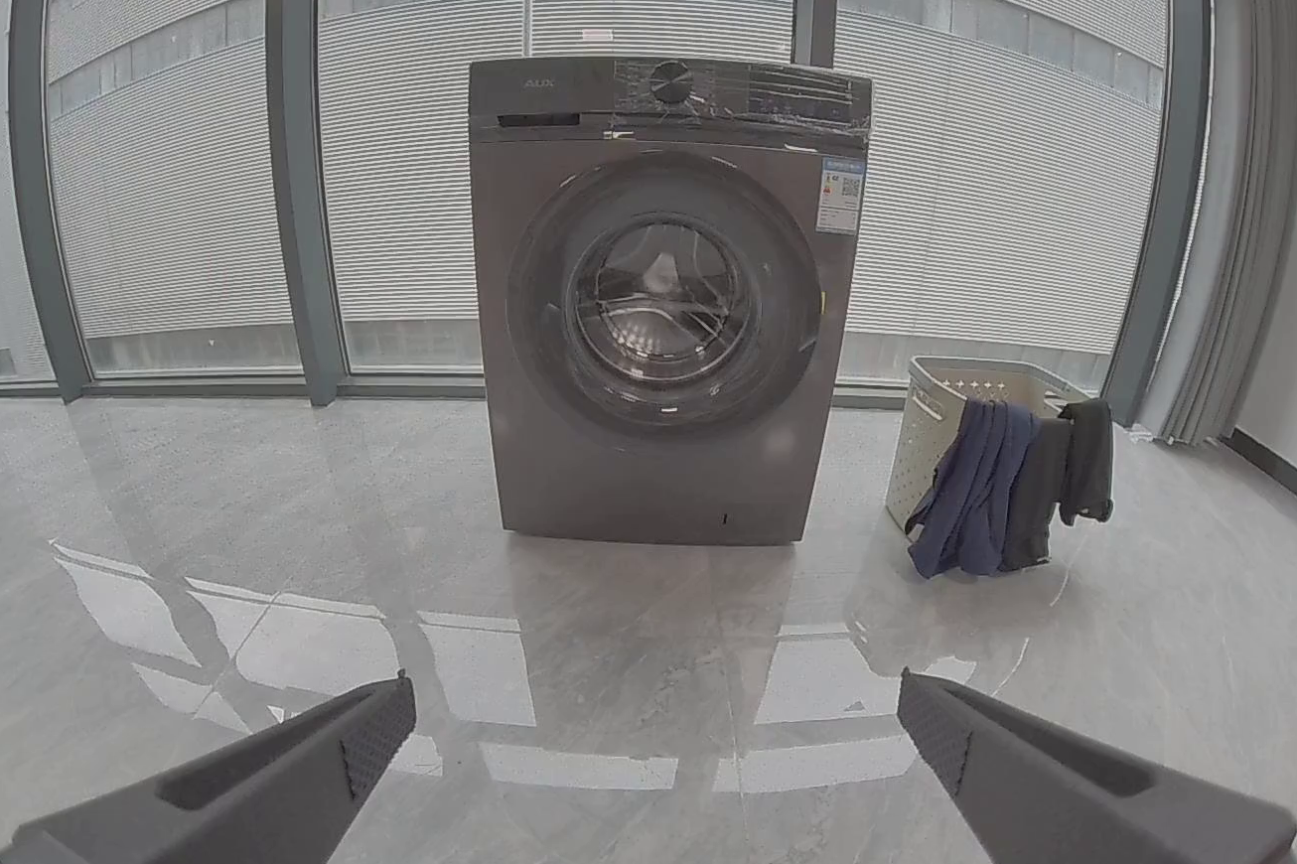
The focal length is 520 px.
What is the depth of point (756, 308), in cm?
78.0
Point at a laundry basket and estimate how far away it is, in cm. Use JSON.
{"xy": [940, 396], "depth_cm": 86.9}
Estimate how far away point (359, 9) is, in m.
1.129
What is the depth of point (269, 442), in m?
1.302
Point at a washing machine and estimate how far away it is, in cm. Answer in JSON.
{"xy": [662, 212], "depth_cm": 71.8}
